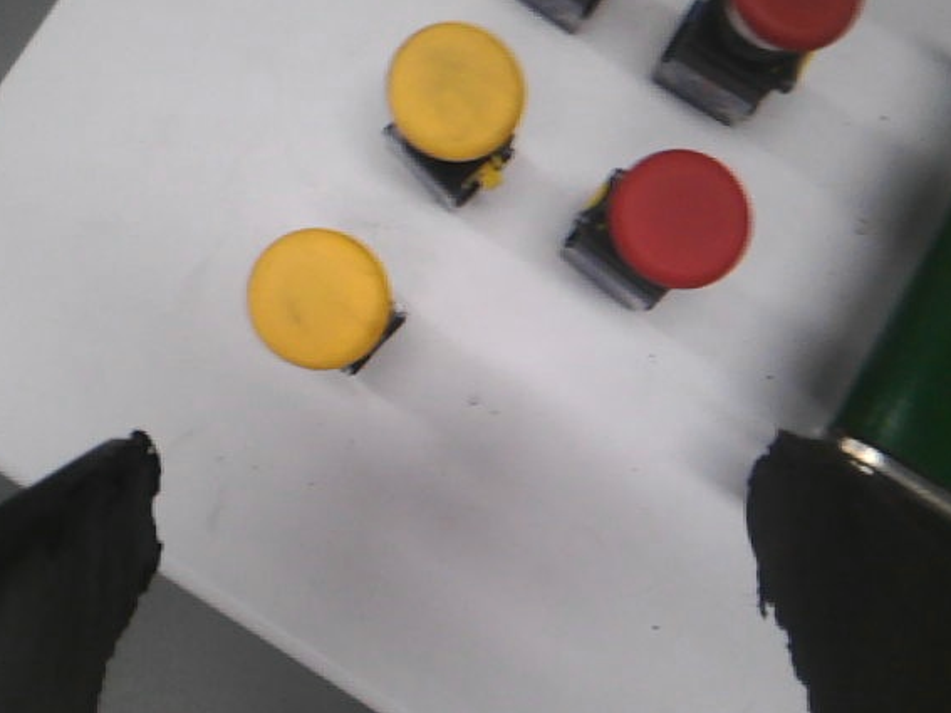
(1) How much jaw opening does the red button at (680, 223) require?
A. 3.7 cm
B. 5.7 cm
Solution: A
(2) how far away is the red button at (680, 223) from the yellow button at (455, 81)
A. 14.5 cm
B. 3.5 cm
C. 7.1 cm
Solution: C
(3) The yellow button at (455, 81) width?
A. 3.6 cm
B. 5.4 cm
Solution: A
